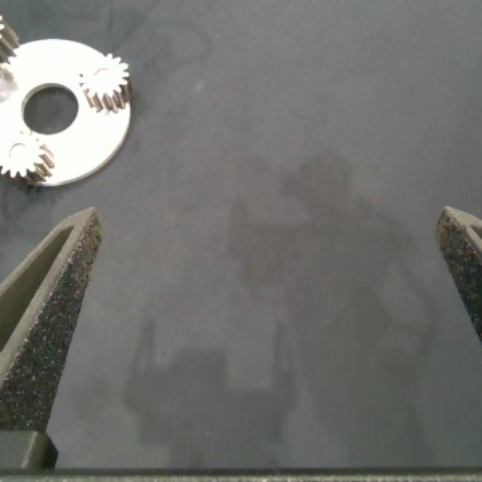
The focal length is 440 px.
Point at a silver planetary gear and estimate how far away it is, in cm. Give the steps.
Position in the image: (24, 161)
Edge pixels: (8, 177), (42, 143)
Size in the image = sqrt((42 - 8)^2 + (177 - 143)^2) = 48 px
Physical size ≈ 4.0 cm
Depth = focal length * physical size / size in the image = 440 * 4.0 / 48 = 36.7 cm
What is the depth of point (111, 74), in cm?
37.3
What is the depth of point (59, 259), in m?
0.100
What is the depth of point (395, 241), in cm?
37.7
